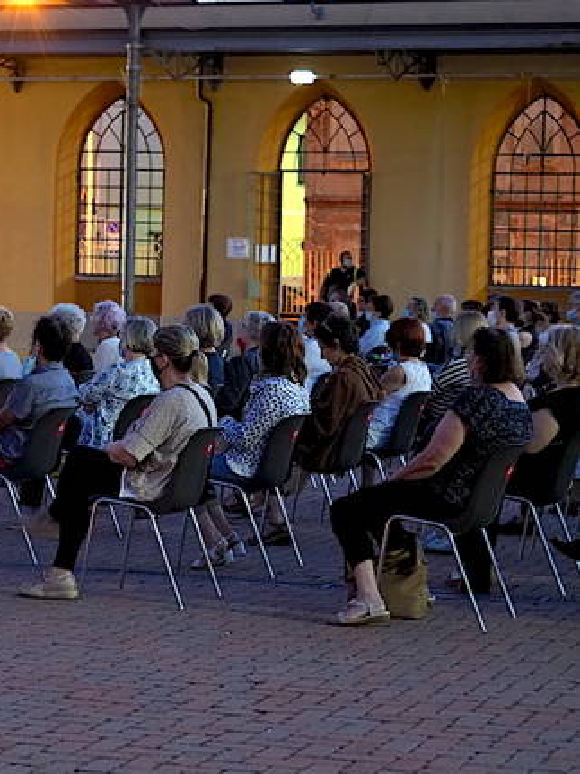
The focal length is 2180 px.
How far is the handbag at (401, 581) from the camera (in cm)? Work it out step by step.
Opposite edges: (400, 546), (409, 619)
Real span ≈ 33.0 cm
Span in the image = sqrt((409 - 400)^2 + (619 - 546)^2) = 74 px
Depth = focal length * real span / span in the image = 2180 * 33.0 / 74 = 972.2 cm
